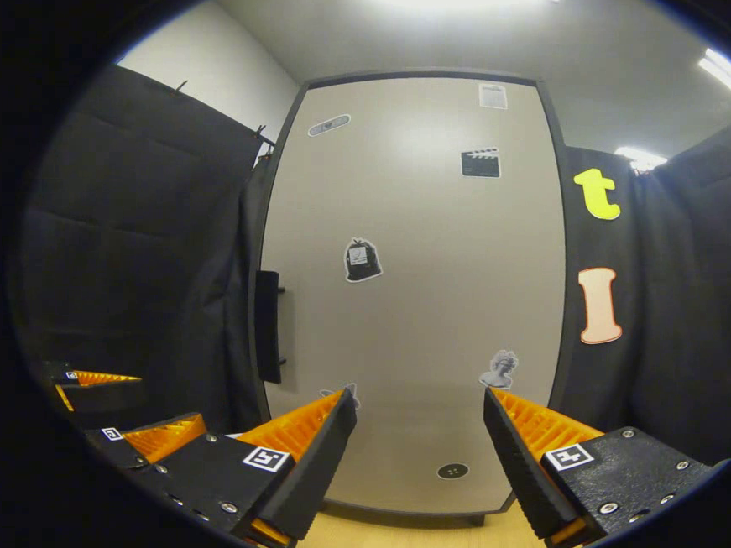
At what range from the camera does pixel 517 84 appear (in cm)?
24.7

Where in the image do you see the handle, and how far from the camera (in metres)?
(268, 327), 0.295 metres

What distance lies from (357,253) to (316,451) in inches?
9.40

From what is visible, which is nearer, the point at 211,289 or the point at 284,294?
the point at 284,294

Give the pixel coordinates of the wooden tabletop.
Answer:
(400, 542)

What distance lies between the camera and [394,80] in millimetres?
300

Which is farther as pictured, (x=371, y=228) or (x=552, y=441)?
(x=371, y=228)

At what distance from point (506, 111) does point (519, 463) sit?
0.40 m

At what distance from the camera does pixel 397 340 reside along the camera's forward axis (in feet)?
0.93

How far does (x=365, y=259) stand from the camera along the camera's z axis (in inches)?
11.71

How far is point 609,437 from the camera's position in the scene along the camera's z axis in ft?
0.16

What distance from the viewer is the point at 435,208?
10.91 inches

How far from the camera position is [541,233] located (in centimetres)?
24.1

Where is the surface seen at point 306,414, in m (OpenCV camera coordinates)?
(-0.035, 0.083, 0.123)

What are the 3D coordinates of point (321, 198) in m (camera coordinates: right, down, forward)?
(-0.057, -0.104, 0.318)

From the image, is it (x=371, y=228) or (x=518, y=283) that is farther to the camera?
(x=371, y=228)

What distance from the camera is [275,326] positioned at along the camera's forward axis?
296 mm

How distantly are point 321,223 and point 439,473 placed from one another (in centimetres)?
41.2

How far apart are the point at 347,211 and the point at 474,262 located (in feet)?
0.52
